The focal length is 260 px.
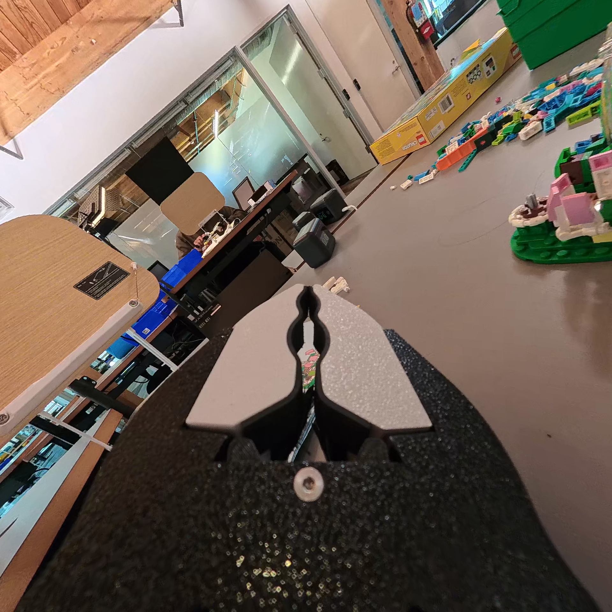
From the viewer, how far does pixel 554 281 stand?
0.493ft

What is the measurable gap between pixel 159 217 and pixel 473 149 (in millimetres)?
3869

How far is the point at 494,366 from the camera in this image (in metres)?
0.14

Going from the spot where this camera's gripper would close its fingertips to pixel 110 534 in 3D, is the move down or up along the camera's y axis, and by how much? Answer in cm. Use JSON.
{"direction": "down", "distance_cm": 4.9}

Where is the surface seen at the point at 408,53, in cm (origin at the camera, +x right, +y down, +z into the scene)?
(114.9, -282.8, 287.8)

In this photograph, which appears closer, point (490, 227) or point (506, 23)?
point (490, 227)

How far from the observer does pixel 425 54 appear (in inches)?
110.70

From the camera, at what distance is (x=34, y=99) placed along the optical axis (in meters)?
2.73

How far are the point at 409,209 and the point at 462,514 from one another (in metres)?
0.39

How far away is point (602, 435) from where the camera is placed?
0.10 meters

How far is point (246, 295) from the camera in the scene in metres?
0.62

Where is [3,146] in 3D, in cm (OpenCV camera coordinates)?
(-326.3, -172.5, 277.1)

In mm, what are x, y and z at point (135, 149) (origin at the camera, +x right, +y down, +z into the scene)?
(-2172, -1997, 3280)

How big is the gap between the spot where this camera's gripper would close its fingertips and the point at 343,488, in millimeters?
105

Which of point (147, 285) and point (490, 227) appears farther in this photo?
point (147, 285)

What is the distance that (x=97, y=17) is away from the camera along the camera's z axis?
9.069 feet

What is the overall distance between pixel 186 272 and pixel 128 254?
7.173 ft

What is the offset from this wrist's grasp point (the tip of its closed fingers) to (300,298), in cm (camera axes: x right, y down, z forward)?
(-0.3, 0.6, -3.0)

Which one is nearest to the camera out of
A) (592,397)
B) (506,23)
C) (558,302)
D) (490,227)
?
(592,397)

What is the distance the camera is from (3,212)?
2866 mm

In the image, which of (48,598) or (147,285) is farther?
(147,285)

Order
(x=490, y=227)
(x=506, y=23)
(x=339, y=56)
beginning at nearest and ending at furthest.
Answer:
(x=490, y=227), (x=506, y=23), (x=339, y=56)

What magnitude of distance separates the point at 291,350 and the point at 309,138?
5551 millimetres

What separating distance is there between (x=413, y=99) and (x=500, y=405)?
5737 mm

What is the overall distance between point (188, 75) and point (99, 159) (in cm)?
152.1

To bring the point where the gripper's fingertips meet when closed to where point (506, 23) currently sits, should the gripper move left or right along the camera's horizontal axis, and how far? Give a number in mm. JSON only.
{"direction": "right", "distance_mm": 310}

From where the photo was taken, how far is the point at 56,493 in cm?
39.5
